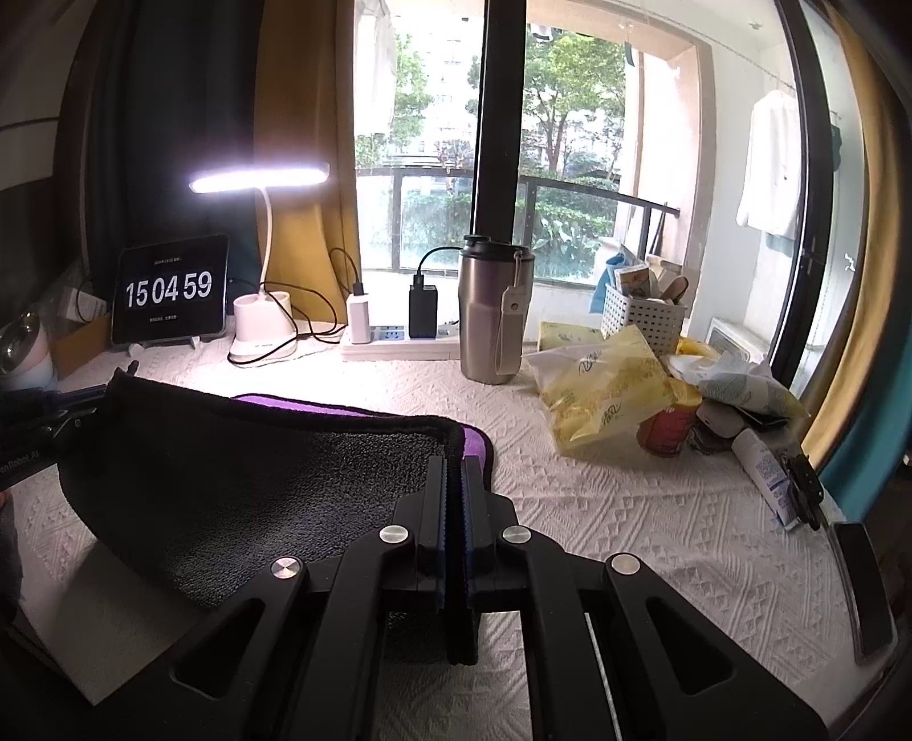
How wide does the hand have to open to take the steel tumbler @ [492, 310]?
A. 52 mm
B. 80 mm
B
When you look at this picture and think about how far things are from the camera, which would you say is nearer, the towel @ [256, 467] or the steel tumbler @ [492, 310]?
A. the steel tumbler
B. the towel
B
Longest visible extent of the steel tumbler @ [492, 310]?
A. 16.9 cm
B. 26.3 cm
A
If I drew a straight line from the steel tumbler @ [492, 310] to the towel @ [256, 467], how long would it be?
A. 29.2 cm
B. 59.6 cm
A
